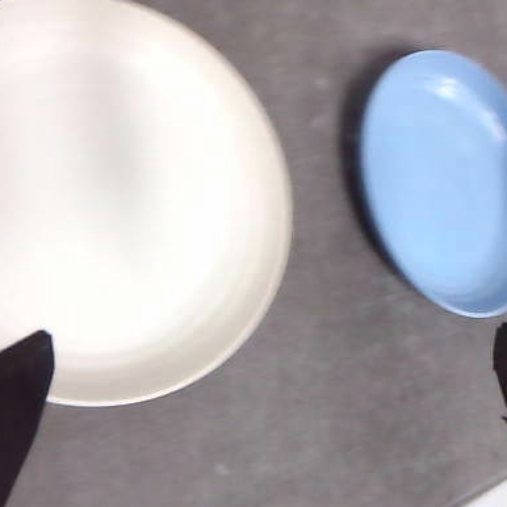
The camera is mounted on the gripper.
Distance from the end of the fingers to the blue plate near column 453, row 185, please.
[A] 25.1 cm
[B] 37.1 cm
-> B
By how much, and which way, is the white plate near column 76, row 193 off to the side of the gripper?
[A] right: 10.4 cm
[B] left: 10.4 cm
-> B
Along the gripper's forward direction, how far do the fingertips have left to the white plate near column 76, row 193?
[A] 29.6 cm
[B] 11.4 cm
[C] 47.9 cm
[D] 18.3 cm
-> D
